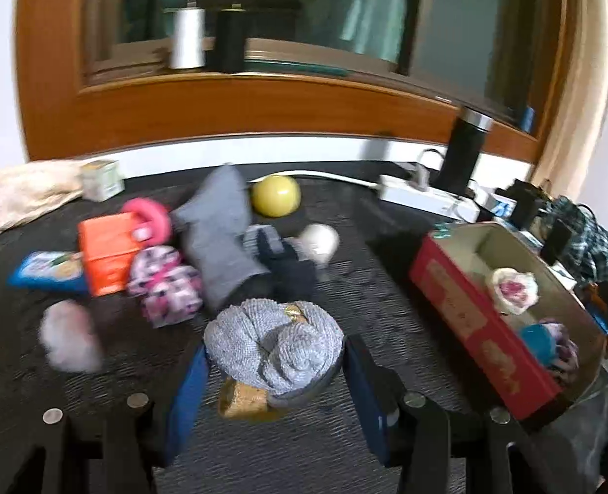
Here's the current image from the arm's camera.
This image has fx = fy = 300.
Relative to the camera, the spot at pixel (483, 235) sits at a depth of 394 millimetres.
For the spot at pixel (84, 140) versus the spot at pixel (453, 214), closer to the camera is the spot at pixel (84, 140).
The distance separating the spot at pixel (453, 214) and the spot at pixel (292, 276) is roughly 370 millimetres.
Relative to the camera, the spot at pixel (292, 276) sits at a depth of 249 millimetres.
